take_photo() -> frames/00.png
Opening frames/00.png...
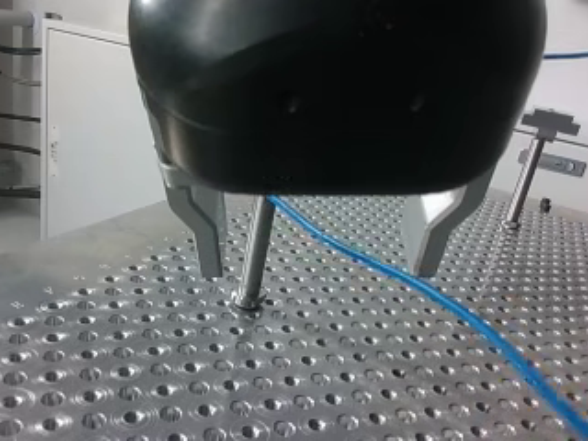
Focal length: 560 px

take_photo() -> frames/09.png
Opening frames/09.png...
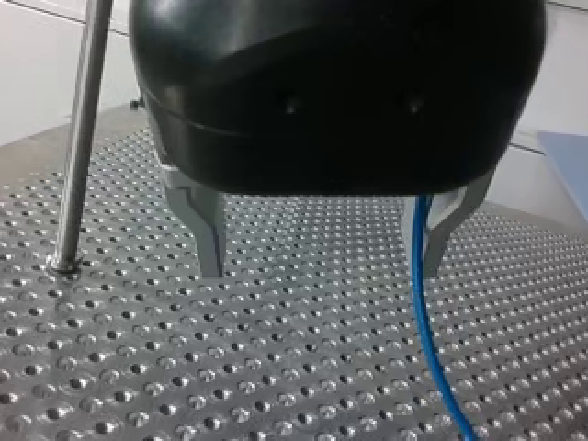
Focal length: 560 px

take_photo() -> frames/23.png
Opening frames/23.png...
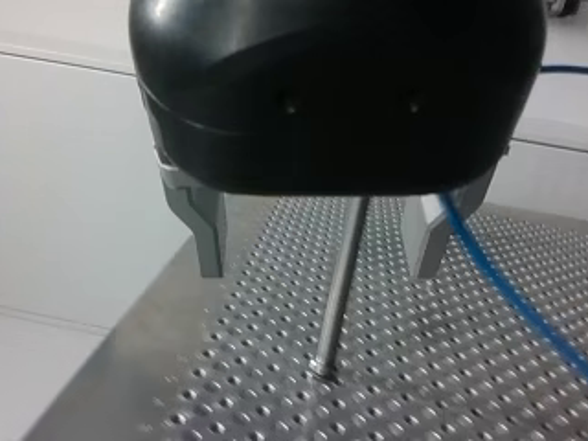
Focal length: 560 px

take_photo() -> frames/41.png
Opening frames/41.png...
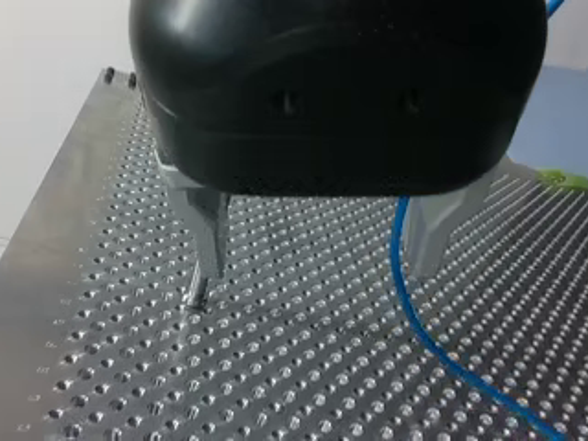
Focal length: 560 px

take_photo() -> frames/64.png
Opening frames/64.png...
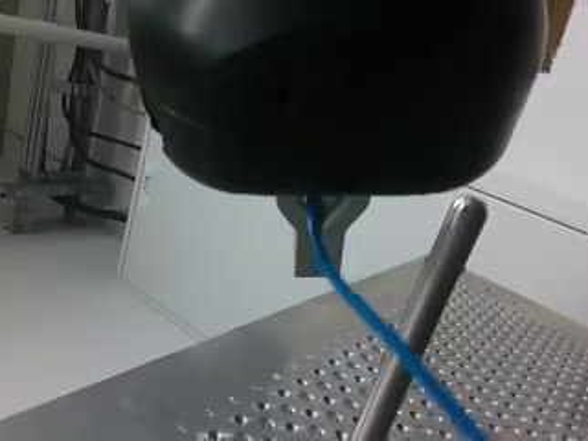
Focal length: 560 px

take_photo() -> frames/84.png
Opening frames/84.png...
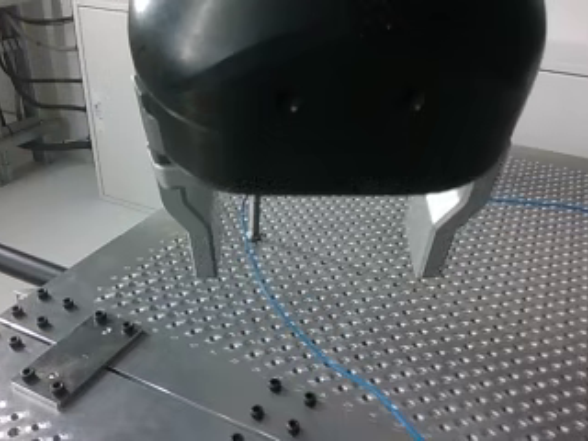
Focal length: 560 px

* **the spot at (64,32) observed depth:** 2065 mm
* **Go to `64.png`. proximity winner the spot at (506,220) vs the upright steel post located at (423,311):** the upright steel post located at (423,311)
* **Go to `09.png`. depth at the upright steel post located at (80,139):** 289 mm
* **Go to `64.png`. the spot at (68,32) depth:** 1609 mm
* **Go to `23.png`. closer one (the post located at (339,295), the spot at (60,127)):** the post located at (339,295)
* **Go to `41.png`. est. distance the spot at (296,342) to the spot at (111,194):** 219 mm
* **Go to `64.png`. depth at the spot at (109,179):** 1987 mm
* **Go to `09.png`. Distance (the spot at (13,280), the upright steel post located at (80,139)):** 83 mm
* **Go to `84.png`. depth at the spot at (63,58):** 2119 mm
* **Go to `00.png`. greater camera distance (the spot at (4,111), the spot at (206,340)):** the spot at (4,111)
